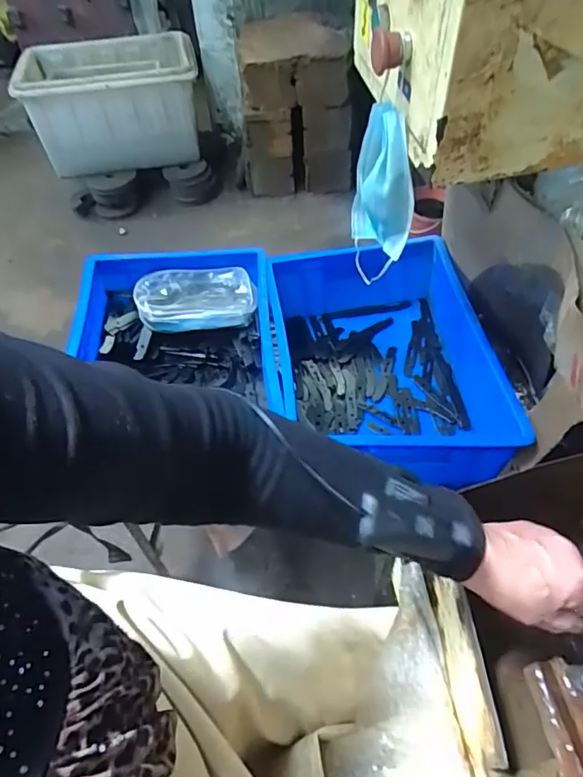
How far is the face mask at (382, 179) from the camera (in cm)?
60.4
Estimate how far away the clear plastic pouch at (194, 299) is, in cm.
85.5
